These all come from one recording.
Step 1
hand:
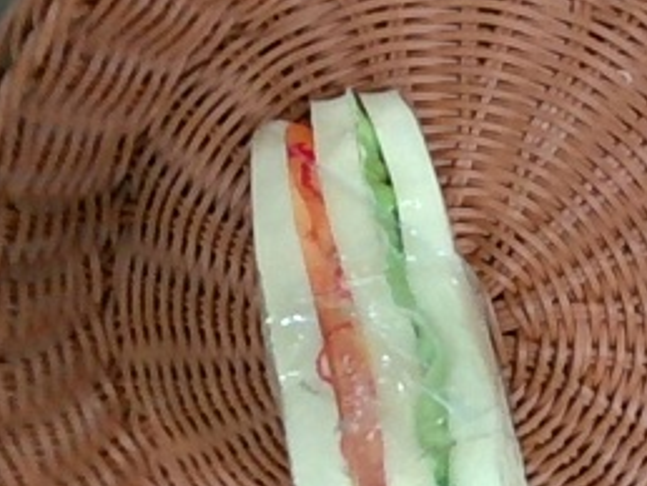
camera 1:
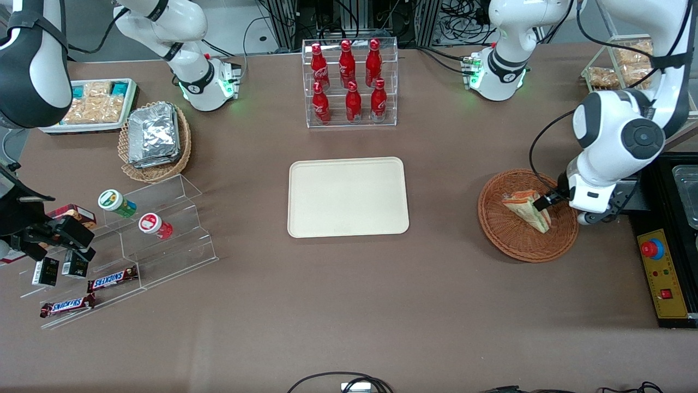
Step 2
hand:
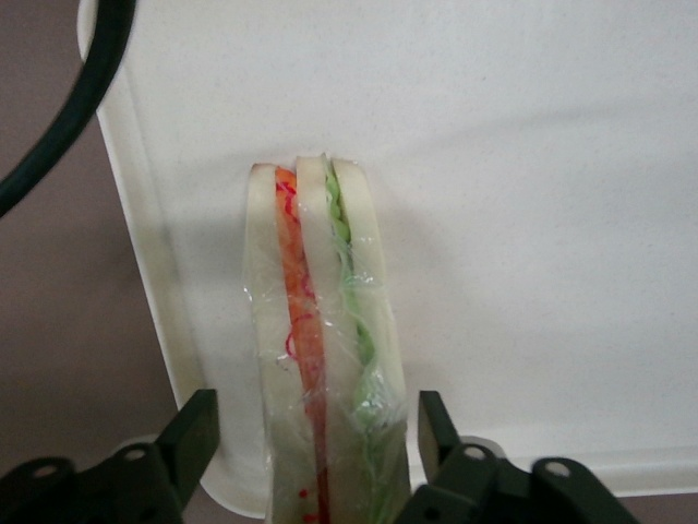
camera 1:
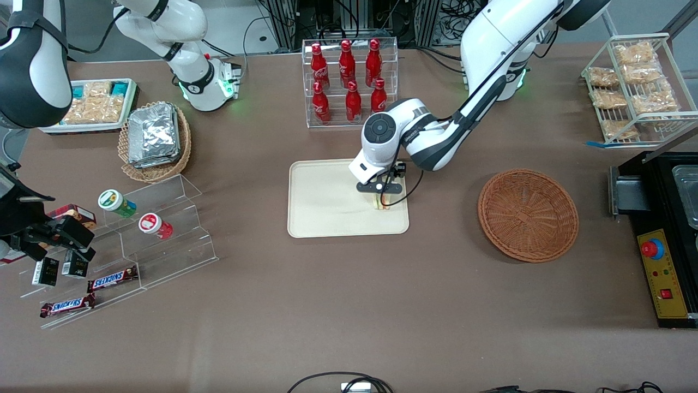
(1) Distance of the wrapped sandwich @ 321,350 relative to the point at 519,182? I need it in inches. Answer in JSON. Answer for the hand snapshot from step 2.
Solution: {"result_in": 4.4}
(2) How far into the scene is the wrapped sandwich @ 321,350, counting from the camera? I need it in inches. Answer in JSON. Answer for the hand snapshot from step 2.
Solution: {"result_in": 5.8}
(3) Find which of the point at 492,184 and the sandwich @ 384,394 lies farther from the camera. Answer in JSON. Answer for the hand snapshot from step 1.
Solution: {"result": "point at 492,184"}
